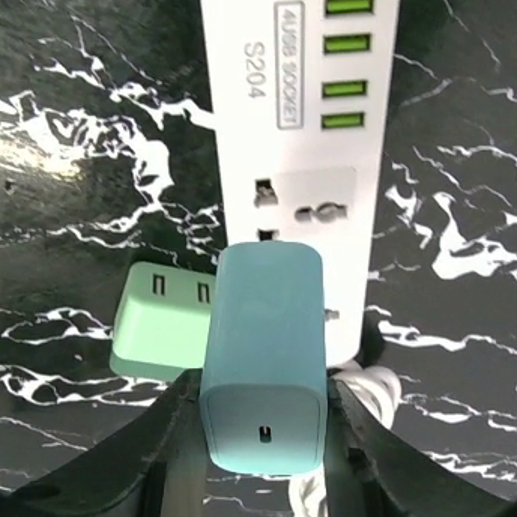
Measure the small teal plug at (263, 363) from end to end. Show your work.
Real size ≈ 5.7 cm
Edge pixels: (263, 242), (263, 474)
Size in pixels = 474 - 242 = 232 px
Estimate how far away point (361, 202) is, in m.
0.188
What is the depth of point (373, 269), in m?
0.253
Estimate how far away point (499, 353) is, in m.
0.310
